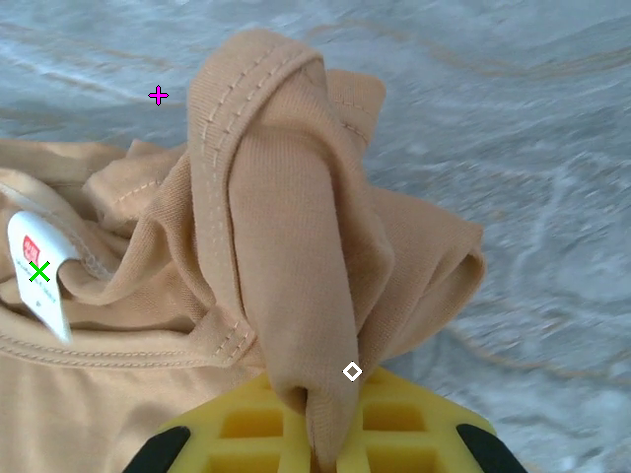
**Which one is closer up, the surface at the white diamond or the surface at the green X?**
The surface at the white diamond.

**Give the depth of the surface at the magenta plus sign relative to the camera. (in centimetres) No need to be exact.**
17 cm.

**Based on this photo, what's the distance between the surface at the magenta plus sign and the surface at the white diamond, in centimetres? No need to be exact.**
16 cm.

